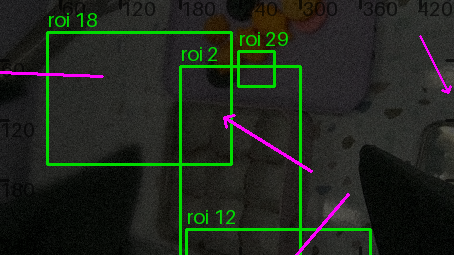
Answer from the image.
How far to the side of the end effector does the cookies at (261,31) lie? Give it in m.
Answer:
right: 0.01 m
